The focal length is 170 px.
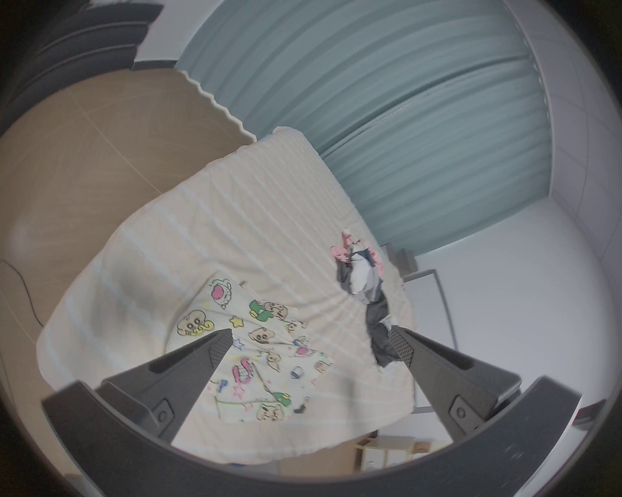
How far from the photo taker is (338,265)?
0.71 m

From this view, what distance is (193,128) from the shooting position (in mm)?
831

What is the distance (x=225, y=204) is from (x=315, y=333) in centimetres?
41.7

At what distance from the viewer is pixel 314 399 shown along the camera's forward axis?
1.107 ft

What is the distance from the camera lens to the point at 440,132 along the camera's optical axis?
3.252 feet

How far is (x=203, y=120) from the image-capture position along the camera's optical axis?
919mm

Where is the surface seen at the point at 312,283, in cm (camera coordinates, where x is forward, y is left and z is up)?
(52.5, -0.4, -11.1)

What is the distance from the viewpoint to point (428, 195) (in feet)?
4.68

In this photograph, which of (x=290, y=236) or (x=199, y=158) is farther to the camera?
(x=199, y=158)

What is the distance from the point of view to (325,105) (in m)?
1.06

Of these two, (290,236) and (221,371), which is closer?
(221,371)

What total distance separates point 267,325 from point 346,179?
1480 millimetres

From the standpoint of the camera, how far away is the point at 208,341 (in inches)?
2.72

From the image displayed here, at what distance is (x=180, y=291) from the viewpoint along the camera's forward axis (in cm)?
23.1

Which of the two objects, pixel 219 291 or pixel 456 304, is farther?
pixel 456 304

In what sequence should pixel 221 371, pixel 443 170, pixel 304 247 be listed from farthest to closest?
1. pixel 443 170
2. pixel 304 247
3. pixel 221 371

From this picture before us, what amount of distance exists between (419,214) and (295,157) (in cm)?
149.2

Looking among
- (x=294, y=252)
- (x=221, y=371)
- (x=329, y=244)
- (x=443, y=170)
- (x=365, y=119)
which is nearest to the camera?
(x=221, y=371)

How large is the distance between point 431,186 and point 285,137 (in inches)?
55.29

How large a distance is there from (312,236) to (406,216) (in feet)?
4.88

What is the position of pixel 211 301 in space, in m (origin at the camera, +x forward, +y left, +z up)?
(0.241, 0.161, -0.085)

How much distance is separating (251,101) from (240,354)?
1686 millimetres

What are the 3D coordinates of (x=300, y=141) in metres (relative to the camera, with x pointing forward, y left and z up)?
(0.952, 0.068, 0.671)
